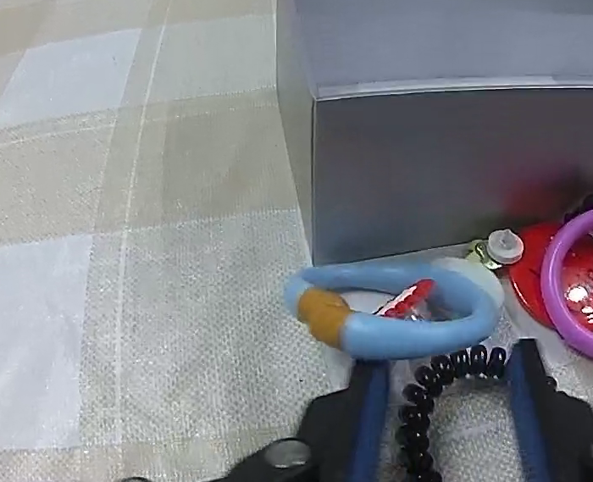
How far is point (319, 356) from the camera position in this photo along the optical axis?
0.146 meters

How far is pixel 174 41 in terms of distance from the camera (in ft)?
0.843

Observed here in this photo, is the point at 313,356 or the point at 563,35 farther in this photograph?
the point at 563,35

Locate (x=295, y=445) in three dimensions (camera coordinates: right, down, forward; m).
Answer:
(-0.002, 0.034, 0.084)

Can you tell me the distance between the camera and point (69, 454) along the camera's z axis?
5.04 inches

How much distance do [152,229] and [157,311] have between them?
3.3 cm

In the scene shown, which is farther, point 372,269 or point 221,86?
point 221,86

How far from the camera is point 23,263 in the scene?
0.556 ft

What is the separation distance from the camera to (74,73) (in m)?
0.244

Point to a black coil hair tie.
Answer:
(458, 443)

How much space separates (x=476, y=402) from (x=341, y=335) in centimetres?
5.3

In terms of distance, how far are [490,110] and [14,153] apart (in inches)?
7.69

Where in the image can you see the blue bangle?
(390, 307)

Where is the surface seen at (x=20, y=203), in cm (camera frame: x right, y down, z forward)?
(-11.2, -1.3, 18.7)

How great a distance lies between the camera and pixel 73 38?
267 mm

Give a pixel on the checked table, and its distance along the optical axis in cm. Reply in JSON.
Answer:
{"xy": [22, 244], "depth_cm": 17.5}

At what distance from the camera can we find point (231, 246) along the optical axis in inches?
6.74

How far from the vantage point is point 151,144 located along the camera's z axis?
0.675ft

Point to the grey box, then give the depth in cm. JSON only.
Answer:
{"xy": [530, 151], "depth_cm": 13.6}

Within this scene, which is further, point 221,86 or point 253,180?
point 221,86

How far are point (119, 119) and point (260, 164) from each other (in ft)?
0.241
